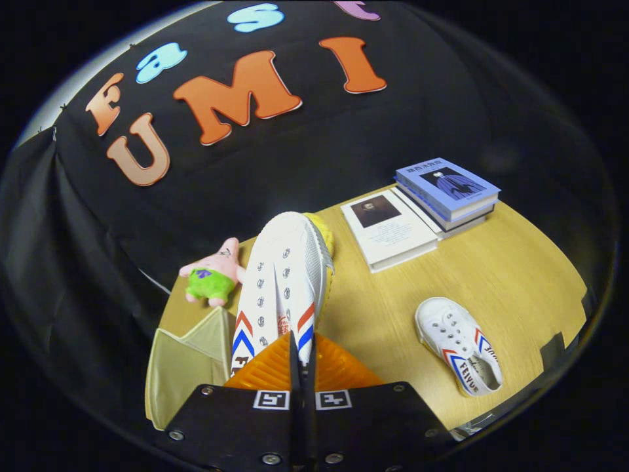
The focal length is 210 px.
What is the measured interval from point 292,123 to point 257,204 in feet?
1.177

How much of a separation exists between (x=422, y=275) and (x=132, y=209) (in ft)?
3.433

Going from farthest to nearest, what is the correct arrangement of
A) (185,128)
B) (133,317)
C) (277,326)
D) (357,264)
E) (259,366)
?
(133,317) → (185,128) → (357,264) → (277,326) → (259,366)

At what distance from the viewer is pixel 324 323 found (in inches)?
14.74

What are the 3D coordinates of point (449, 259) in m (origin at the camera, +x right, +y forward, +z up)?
(0.279, 0.381, -0.053)

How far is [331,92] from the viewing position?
555 millimetres

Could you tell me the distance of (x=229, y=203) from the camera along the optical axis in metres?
0.753

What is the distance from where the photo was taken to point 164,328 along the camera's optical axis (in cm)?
52.9

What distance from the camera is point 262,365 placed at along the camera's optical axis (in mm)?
90

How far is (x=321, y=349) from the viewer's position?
110 millimetres

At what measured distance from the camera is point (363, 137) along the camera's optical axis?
2.199 feet

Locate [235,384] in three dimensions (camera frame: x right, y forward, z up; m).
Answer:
(-0.036, 0.071, -0.078)

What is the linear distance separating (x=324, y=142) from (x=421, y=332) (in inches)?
26.71

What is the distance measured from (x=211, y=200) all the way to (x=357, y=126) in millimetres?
610

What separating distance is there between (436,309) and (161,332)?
47.3 cm

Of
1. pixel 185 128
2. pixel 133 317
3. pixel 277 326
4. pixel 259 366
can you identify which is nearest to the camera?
pixel 259 366

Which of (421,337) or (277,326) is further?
(421,337)

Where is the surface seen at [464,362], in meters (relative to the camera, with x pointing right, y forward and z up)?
(0.201, 0.179, -0.185)

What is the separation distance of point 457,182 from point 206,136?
759mm

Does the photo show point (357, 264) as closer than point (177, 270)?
Yes

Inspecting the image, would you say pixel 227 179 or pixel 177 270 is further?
pixel 177 270

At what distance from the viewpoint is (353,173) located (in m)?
0.753

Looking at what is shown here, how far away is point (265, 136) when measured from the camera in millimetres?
629
